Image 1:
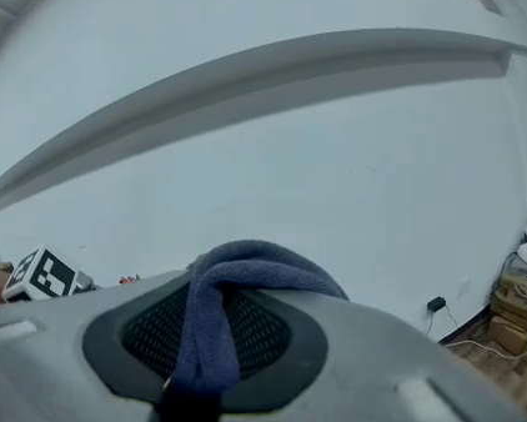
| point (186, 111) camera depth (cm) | 58 |
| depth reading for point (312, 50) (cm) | 49 |
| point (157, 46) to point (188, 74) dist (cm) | 15 |
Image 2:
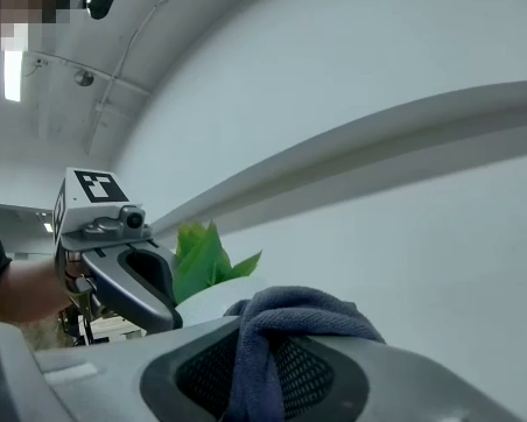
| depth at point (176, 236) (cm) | 109 |
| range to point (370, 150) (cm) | 51 |
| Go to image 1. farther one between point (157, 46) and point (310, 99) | point (310, 99) |
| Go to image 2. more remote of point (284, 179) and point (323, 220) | point (284, 179) |
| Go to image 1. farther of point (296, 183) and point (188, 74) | point (296, 183) |
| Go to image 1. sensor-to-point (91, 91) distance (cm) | 39 |
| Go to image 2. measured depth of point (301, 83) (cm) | 51 |
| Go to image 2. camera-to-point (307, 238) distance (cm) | 59 |
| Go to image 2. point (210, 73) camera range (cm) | 88 |
